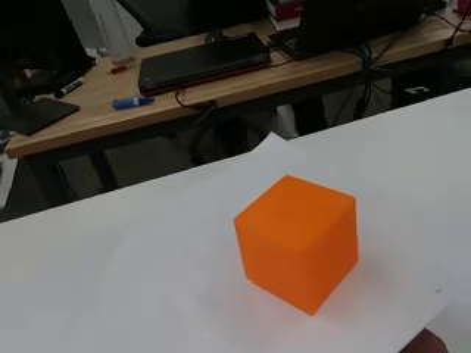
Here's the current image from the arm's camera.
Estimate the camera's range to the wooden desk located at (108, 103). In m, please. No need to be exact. 1.22 m
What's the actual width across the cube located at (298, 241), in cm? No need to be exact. 7 cm
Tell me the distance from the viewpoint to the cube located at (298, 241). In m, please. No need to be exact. 0.23 m
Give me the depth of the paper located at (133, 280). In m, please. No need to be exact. 0.30 m
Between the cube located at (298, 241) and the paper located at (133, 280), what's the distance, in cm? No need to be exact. 13 cm
